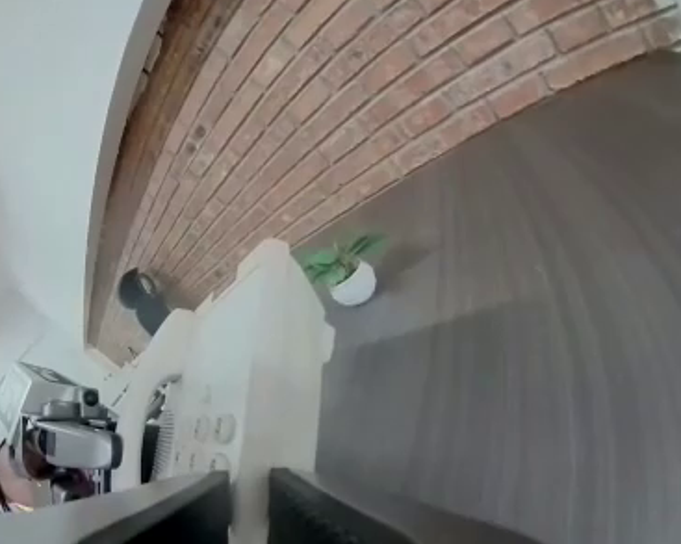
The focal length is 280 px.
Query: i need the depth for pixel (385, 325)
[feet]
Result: It's about 1.0 ft away.
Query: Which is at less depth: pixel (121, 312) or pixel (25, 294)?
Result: Pixel (121, 312) is closer.
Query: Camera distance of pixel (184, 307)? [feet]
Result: Looks like 4.5 ft.
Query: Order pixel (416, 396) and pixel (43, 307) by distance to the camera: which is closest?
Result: It's pixel (416, 396).
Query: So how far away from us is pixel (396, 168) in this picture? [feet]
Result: Depth: 2.2 ft.
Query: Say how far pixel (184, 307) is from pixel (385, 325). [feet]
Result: The distance is about 4.6 ft.
